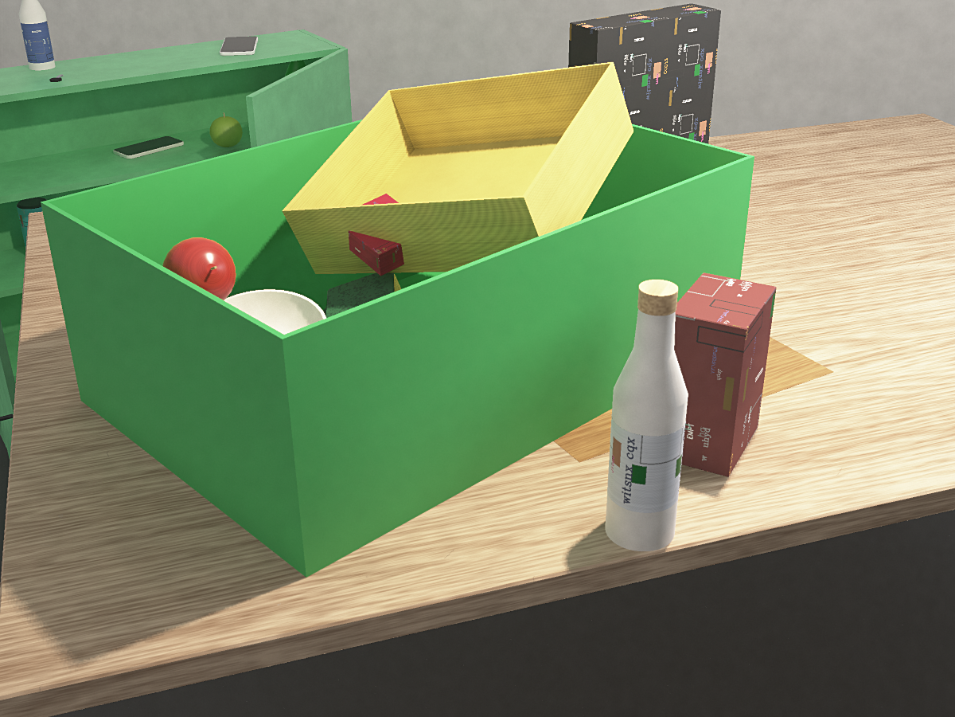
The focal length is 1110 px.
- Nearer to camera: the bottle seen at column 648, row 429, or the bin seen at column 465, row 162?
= bottle
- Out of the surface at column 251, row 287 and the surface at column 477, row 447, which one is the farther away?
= surface at column 251, row 287
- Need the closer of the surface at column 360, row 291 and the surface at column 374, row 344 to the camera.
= surface at column 374, row 344
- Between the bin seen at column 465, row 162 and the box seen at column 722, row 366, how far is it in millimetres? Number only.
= 426
